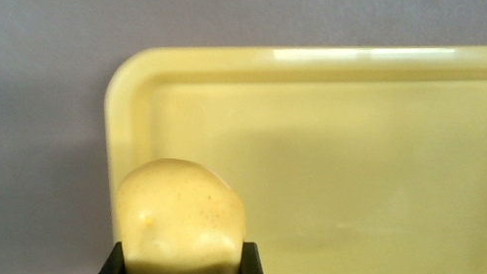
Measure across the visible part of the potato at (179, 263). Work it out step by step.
Actual span ≈ 4.4 cm
Endpoints: (125, 263), (240, 263)
Apparent span = 240 - 125 = 115 px
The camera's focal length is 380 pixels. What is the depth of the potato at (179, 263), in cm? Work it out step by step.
Depth = focal length × actual span / apparent span = 380 × 4.4 / 115 = 14.5 cm
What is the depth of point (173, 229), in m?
0.14
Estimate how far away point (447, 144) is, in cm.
28.3
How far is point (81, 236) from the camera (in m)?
0.29
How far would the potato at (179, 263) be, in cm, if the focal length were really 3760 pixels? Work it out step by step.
Depth = focal length × actual span / apparent span = 3760 × 4.4 / 115 = 143.9 cm
